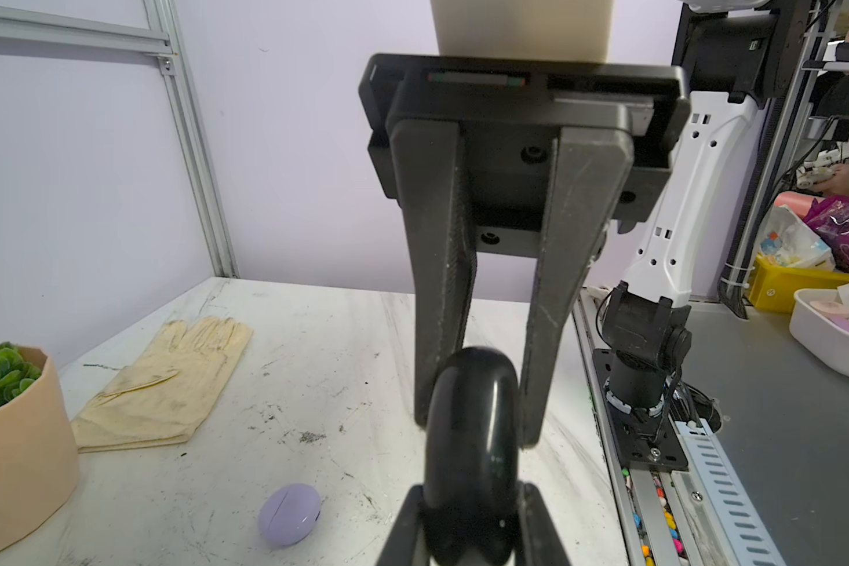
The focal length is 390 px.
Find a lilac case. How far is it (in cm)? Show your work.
Position in the image: (288, 515)
Endpoints: (275, 492), (305, 537)
Size in the image = √((305 − 275)² + (537 − 492)²) = 54 px
Physical size ≈ 4.7 cm
Depth = focal length × physical size / size in the image = 390 × 4.7 / 54 = 33.9 cm
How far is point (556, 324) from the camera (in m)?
0.102
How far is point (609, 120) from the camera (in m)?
0.108
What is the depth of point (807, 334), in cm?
60.5
